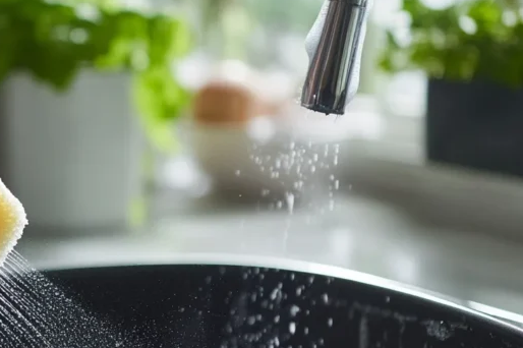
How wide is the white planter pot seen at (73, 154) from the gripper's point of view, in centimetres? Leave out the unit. 14.3
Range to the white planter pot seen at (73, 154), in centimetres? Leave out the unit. 169.5
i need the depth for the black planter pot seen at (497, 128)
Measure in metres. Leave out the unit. 1.434
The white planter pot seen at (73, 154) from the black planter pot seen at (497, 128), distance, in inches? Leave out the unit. 17.9
